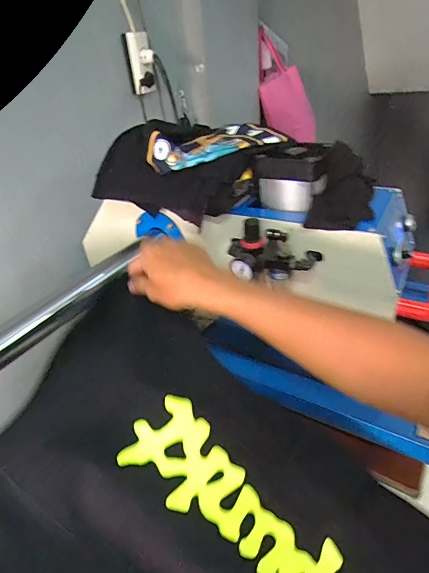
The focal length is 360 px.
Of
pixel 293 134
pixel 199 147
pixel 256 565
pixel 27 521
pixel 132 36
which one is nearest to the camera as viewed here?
pixel 27 521

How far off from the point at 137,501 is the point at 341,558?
0.237 meters

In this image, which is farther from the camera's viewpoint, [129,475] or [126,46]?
[126,46]

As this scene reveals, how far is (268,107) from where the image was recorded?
4.914 ft

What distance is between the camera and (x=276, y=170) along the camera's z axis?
0.573m

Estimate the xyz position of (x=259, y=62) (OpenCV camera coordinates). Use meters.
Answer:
(0.197, -0.987, 1.578)

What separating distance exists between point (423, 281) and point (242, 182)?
43.0cm

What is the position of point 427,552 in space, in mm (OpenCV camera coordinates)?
(262, 327, 440)

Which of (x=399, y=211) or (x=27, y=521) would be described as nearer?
(x=27, y=521)

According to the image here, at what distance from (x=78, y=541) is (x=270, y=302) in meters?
0.302

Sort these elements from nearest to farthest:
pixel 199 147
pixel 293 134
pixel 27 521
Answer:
pixel 27 521 → pixel 199 147 → pixel 293 134

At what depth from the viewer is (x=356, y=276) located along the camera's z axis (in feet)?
1.775

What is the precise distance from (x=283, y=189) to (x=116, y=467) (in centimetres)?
46.1

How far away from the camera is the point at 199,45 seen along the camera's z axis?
3.755 feet

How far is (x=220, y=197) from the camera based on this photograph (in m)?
0.596

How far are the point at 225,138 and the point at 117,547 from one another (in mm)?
590

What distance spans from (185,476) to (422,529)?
31.2 cm

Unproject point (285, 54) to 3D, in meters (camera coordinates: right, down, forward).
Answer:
(0.356, -1.158, 1.787)

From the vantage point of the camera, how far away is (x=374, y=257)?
0.508m

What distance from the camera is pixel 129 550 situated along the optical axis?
362 mm

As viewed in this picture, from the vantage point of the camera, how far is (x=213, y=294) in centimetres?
37.7

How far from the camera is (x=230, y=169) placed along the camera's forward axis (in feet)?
1.939

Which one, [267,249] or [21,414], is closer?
[21,414]
